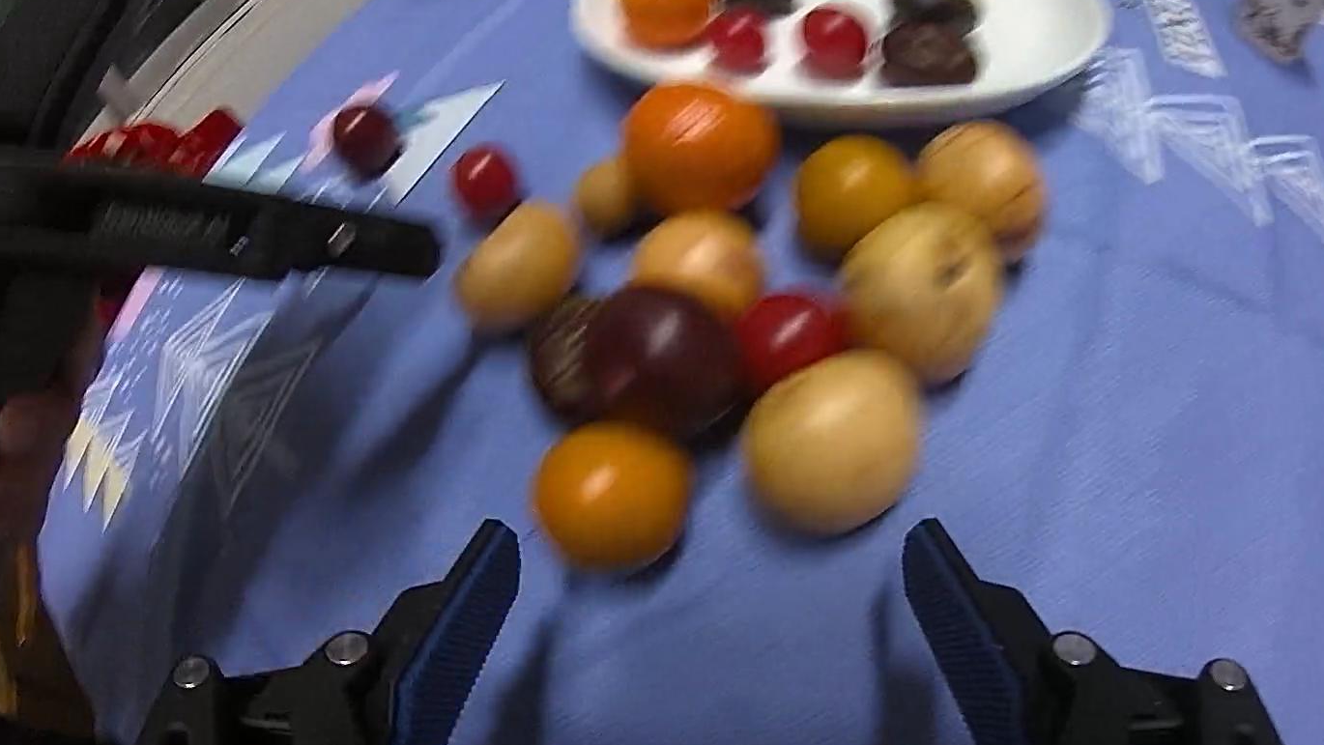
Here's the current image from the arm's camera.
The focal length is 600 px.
With x counting up from the image's left edge, would assigning the orange fruit at pixel x=614, y=494's x to the yellow fruit at pixel x=832, y=443 by mistake give an x that is too small or too large?
too small

If a finger tracing straight across the picture must touch the yellow fruit at pixel x=832, y=443 before the orange fruit at pixel x=614, y=494, does it start from the left or right?
right

